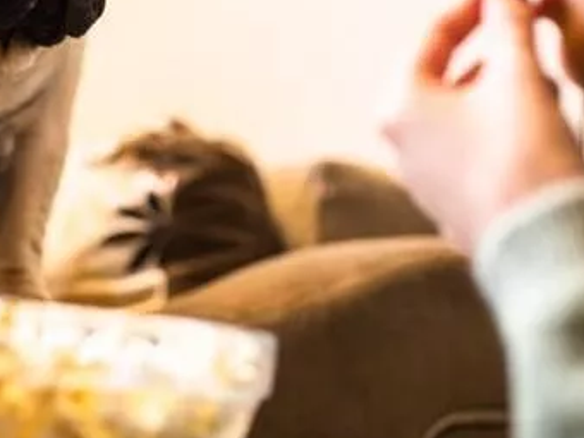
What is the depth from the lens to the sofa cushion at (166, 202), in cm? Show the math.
Opposite edges: (44, 275), (263, 182)
Real size across the line of sight: about 26.6 cm
Size in the image = sqrt((263 - 44)^2 + (275 - 182)^2) = 238 px
Focal length: about 1470 px
Distance = focal length * real size / size in the image = 1470 * 26.6 / 238 = 164.3 cm
